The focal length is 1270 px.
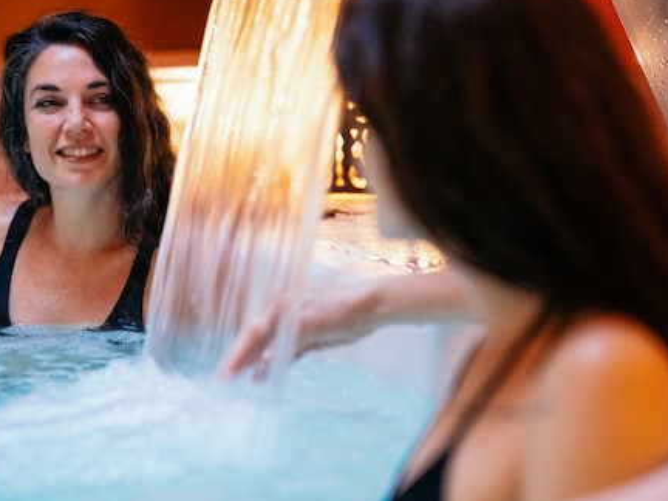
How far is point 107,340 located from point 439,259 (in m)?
0.60

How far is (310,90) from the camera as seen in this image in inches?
71.3

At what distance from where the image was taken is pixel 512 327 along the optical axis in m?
0.91

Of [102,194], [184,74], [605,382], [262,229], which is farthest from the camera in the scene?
[184,74]

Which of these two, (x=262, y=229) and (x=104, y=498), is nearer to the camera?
(x=104, y=498)

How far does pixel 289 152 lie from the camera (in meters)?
1.83

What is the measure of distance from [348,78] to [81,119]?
58.6 inches

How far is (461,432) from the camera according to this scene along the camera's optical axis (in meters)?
0.86

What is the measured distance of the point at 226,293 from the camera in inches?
73.1

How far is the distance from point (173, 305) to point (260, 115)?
323 millimetres

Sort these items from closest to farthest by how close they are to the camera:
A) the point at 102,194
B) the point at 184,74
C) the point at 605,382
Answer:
1. the point at 605,382
2. the point at 102,194
3. the point at 184,74

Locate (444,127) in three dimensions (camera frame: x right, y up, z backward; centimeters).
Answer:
(7, 8, -80)

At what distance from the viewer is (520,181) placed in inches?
31.2

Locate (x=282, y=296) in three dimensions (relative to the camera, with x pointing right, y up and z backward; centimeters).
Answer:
(-5, -4, -125)

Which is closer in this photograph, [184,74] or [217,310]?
[217,310]

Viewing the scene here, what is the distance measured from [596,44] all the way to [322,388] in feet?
3.60

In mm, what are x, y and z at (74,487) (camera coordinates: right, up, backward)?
(-284, -261, -1392)

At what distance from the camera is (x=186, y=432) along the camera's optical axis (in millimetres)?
1550

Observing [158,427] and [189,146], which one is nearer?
[158,427]

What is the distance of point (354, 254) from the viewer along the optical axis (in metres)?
2.19

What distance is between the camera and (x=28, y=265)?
2.44 metres

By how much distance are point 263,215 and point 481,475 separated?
1.09 meters

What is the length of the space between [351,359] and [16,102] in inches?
35.8
